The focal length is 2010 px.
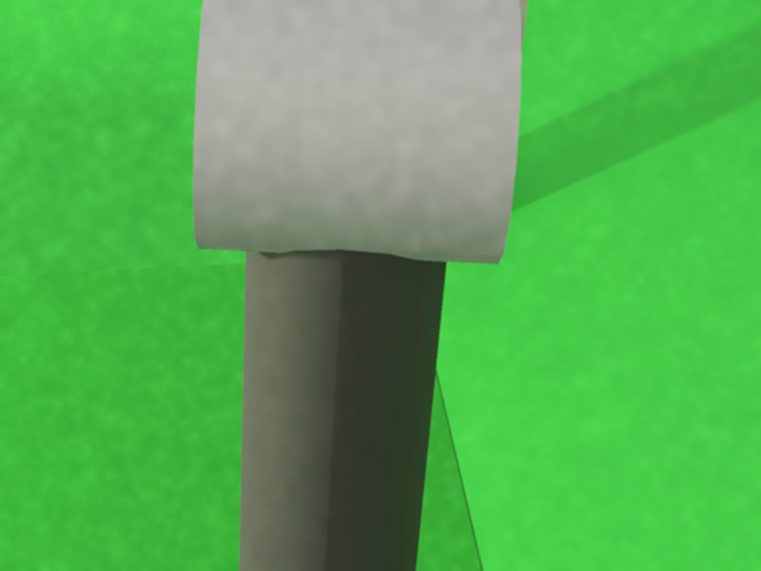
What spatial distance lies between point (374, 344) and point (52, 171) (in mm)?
1832

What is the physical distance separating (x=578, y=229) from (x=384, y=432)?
174.4 centimetres

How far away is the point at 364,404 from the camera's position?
0.758m

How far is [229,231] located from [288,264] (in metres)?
0.034

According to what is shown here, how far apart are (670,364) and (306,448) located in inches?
62.75

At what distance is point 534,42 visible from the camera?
2.785 metres

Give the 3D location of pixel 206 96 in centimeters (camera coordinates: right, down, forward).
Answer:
(-5.8, -6.3, 66.9)

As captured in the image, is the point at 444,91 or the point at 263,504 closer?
the point at 444,91

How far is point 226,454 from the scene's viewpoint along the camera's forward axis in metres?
1.276

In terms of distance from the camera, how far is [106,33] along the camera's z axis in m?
2.742

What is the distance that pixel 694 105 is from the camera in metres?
2.698

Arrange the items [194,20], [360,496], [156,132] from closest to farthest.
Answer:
[360,496], [156,132], [194,20]

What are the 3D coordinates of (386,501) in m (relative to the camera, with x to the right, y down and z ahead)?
(0.002, 0.085, 0.797)

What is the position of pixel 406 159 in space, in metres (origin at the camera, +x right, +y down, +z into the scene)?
(0.009, -0.042, 0.674)

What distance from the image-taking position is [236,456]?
1.275 metres

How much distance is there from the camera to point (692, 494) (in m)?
2.177

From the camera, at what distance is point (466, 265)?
2.431 m

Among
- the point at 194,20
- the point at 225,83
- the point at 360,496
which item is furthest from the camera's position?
the point at 194,20

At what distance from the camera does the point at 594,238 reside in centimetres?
248.3

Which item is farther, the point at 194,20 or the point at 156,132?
the point at 194,20

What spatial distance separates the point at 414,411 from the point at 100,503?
507 millimetres

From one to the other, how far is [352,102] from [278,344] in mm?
118

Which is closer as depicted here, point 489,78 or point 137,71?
point 489,78
